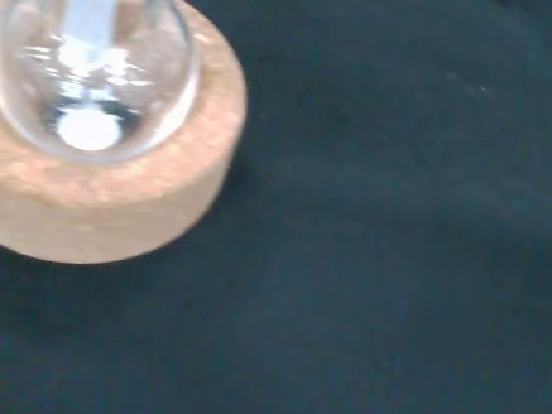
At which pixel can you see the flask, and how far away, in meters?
[92,58], 0.175 meters

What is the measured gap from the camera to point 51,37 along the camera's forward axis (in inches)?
6.91

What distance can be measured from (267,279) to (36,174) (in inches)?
2.70

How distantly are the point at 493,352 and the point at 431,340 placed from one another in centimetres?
1.9

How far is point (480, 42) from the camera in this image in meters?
0.291

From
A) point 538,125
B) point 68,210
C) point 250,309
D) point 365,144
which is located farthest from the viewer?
point 538,125

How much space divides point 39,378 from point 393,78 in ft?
0.499

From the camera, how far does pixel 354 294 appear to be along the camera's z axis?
0.721ft

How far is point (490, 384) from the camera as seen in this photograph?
8.51 inches

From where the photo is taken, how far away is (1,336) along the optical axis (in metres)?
0.190

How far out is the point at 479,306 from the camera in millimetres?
229

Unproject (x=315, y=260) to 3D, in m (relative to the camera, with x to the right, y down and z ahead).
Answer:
(0.011, 0.015, 0.222)

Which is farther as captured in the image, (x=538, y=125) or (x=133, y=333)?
(x=538, y=125)

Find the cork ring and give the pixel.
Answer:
[82,196]

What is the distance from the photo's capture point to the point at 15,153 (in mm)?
180

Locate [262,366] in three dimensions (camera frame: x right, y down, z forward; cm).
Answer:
(-0.3, 4.1, 20.2)

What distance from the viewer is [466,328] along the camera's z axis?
22.3 cm

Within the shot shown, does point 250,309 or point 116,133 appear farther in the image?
point 250,309

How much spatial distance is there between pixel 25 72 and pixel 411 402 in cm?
12.7
